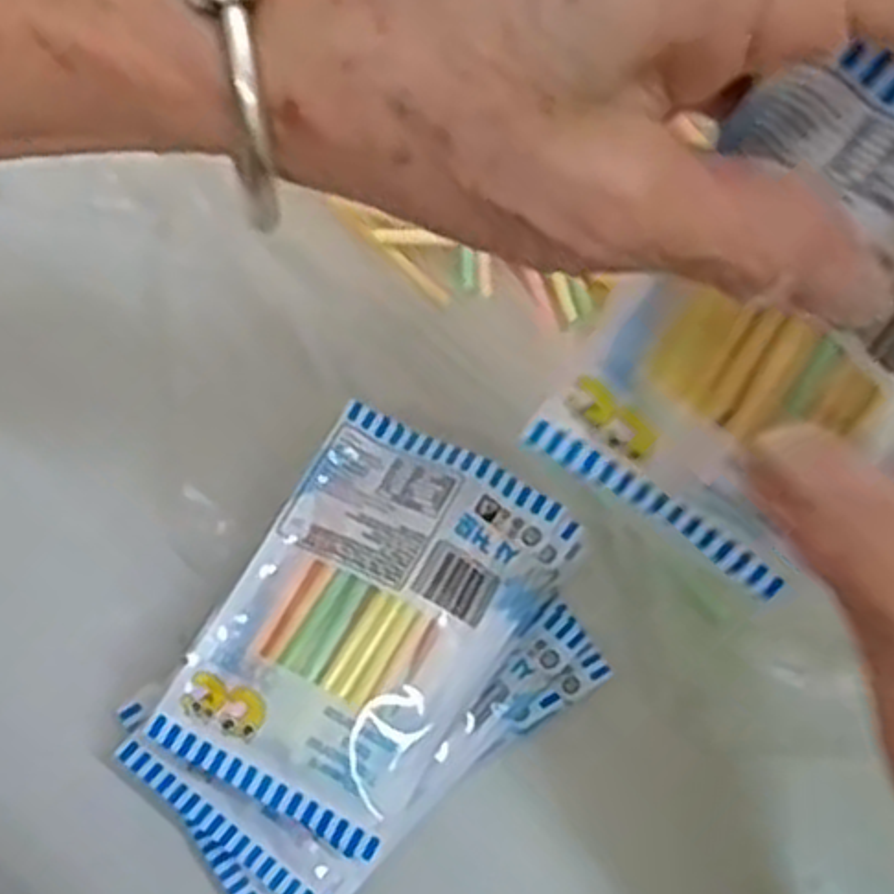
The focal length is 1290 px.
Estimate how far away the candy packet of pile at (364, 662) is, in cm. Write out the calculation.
Edges: (481, 455), (252, 800)
Physical size ≈ 10.6 cm
Size in pixels = sqrt((481 - 252)^2 + (800 - 455)^2) = 414 px
Depth = focal length * physical size / size in pixels = 1290 * 10.6 / 414 = 33.0 cm
